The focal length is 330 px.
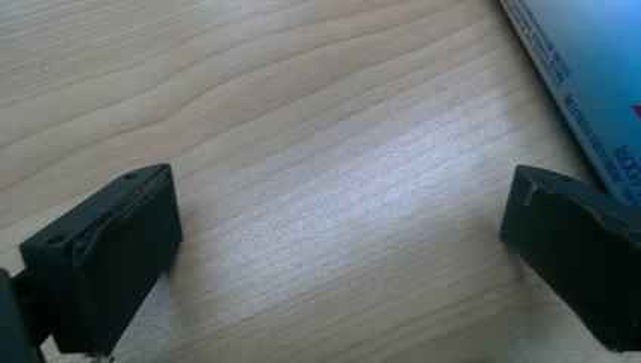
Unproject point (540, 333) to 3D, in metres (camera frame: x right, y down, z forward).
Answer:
(0.061, 0.042, 0.089)

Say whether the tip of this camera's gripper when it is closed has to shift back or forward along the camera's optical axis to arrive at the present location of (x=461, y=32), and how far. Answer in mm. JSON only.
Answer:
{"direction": "forward", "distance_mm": 18}

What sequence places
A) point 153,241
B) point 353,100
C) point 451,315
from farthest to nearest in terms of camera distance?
point 353,100, point 451,315, point 153,241

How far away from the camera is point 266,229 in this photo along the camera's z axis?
99mm

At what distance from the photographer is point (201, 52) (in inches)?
4.88

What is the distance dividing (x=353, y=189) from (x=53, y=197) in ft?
0.309

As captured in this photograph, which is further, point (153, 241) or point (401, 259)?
point (401, 259)

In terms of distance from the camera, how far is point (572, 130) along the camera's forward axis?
0.373ft

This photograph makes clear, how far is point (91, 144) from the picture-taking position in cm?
10.9

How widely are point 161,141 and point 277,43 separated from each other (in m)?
0.057

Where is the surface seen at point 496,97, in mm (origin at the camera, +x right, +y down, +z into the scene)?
(65, -30, 119)

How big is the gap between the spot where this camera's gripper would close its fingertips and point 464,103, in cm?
5.4

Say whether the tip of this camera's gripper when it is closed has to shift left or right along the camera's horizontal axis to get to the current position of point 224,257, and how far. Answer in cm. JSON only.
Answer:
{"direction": "left", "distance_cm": 3.8}

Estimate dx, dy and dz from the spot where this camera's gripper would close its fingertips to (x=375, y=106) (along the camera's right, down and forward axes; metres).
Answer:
(0.009, -0.033, 0.004)

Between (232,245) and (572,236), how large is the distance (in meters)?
0.081

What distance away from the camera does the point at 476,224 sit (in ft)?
0.330

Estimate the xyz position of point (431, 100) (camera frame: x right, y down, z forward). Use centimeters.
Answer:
(4.1, -2.9, 11.7)

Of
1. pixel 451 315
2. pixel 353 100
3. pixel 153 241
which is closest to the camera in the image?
pixel 153 241

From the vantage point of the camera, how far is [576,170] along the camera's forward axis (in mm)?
108

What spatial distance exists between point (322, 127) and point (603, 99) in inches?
3.25

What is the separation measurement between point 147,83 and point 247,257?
7.5 centimetres

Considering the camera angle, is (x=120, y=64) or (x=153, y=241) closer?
(x=153, y=241)

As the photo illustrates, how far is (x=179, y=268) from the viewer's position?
0.094 metres

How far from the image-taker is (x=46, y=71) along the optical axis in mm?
120

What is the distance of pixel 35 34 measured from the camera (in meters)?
0.126

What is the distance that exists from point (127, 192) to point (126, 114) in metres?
0.063

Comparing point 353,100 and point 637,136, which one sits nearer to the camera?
point 637,136
